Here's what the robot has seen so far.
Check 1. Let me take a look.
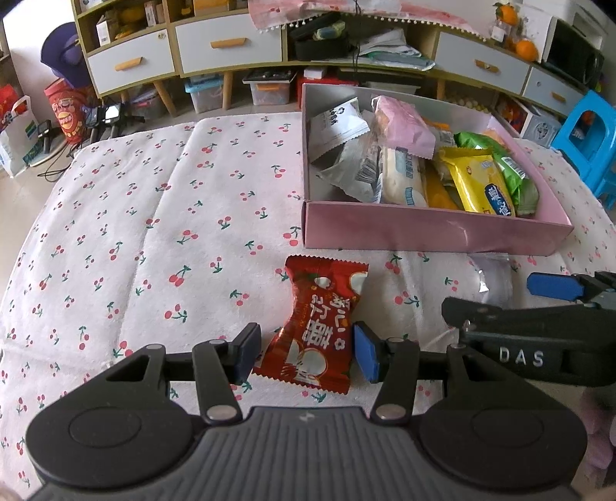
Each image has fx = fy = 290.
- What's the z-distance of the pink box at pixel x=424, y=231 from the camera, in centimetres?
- 18.2 centimeters
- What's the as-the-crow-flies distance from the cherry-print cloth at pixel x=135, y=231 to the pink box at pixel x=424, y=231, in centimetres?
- 22.6 centimeters
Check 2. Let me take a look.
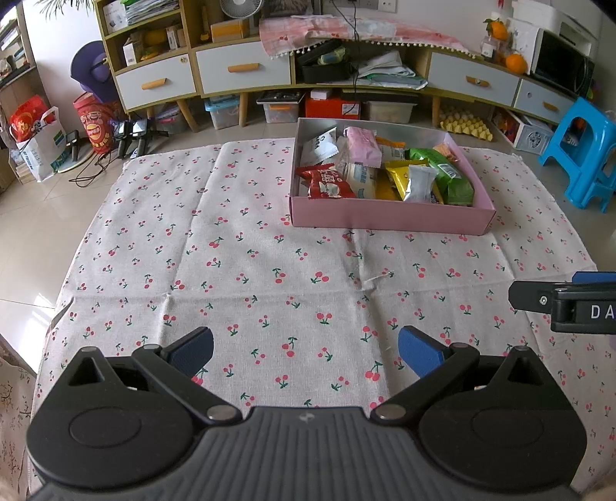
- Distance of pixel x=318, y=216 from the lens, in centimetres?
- 30.9 centimeters
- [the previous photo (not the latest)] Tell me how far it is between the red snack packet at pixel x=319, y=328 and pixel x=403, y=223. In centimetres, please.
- 8.7 centimeters
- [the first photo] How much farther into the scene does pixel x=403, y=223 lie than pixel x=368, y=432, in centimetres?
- 12.2 centimeters
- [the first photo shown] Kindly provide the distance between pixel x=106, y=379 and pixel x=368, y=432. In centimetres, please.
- 7.3 centimeters
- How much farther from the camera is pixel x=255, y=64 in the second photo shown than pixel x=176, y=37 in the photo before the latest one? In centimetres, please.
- 21.5 centimeters
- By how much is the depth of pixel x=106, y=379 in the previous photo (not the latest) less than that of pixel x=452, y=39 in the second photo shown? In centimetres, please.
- 71.7 centimeters
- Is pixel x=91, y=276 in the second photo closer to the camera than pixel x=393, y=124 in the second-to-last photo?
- nope
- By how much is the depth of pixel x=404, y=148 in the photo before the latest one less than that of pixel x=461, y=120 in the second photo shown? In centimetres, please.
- 91.0 centimeters
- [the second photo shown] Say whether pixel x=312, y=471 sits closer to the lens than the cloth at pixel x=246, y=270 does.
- yep
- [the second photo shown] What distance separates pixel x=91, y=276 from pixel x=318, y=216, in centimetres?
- 29.7 centimeters
